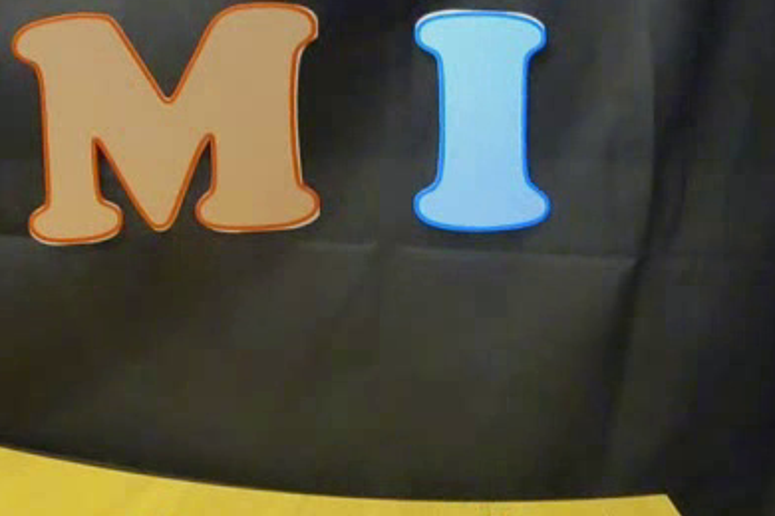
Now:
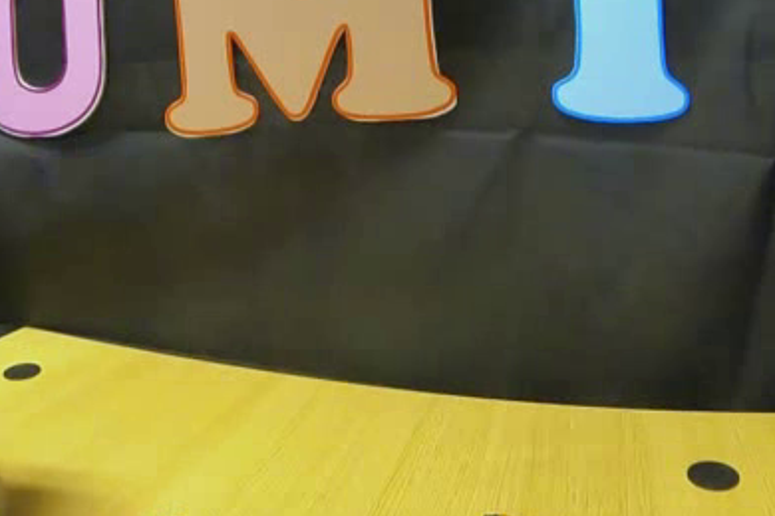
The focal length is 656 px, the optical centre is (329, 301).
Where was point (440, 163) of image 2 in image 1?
[303, 273]
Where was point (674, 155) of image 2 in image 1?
[535, 262]
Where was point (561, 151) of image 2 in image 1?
[422, 261]
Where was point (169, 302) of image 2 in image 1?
[35, 407]
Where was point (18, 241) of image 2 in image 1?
out of view
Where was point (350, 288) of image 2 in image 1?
[214, 395]
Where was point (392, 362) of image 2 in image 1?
[259, 465]
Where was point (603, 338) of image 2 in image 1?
[466, 436]
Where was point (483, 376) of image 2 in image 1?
[350, 476]
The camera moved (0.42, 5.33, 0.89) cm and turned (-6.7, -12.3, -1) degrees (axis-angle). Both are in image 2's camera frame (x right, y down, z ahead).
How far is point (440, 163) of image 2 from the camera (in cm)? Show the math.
Match in image 1: (303, 273)
Lens distortion: too large to triangulate
Depth by eye ≈ 71.5 cm
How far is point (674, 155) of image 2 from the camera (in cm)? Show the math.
Match in image 1: (535, 262)
Lens distortion: too large to triangulate
Depth by eye ≈ 64.1 cm
